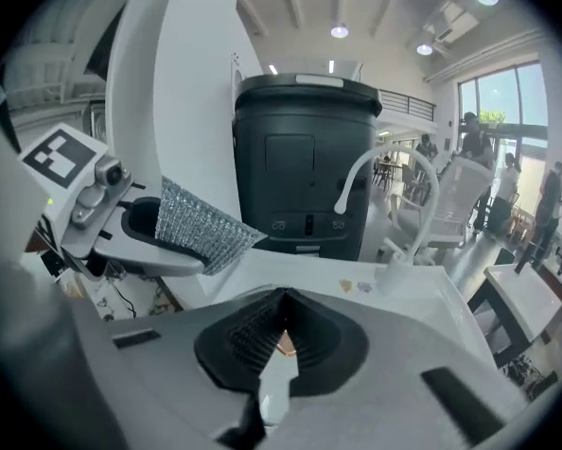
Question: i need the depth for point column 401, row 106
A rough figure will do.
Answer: I'd estimate 245 centimeters.

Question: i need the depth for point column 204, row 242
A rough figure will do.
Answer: I'd estimate 12 centimeters.

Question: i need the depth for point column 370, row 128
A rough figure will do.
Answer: I'd estimate 38 centimeters.

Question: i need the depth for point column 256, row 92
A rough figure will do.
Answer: I'd estimate 30 centimeters.

